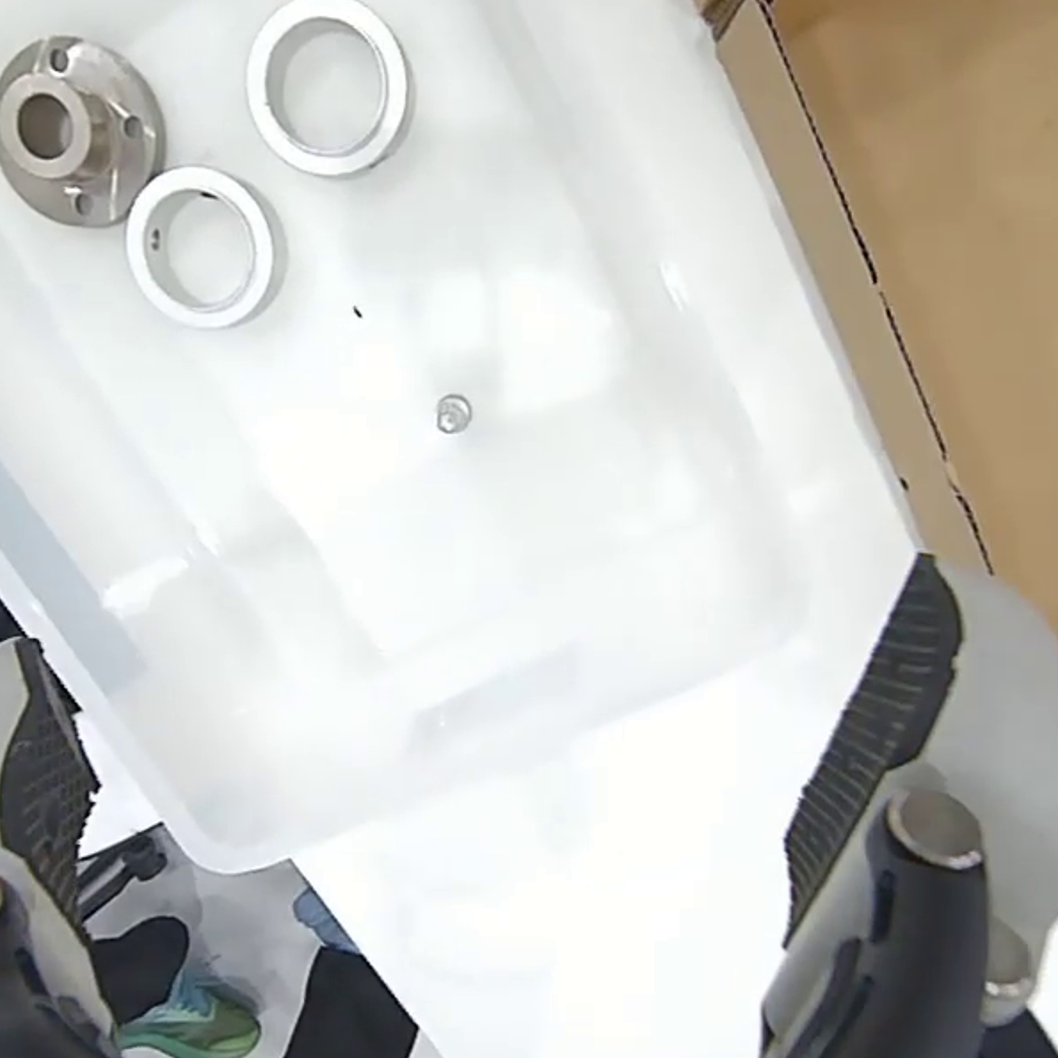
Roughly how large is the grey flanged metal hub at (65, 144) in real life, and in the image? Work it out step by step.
True size: about 5.6 cm
Edges: (25, 202), (125, 60)
Size in the image = sqrt((125 - 25)^2 + (202 - 60)^2) = 174 px
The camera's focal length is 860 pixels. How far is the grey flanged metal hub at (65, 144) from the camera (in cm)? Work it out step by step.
Distance from the camera = focal length * true size / size in the image = 860 * 5.6 / 174 = 27.7 cm
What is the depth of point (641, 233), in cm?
26.8
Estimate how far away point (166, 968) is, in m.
1.08
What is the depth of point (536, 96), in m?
0.26
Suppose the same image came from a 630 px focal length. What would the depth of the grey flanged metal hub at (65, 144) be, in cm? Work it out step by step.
Distance from the camera = focal length * true size / size in the image = 630 * 5.6 / 174 = 20.3 cm
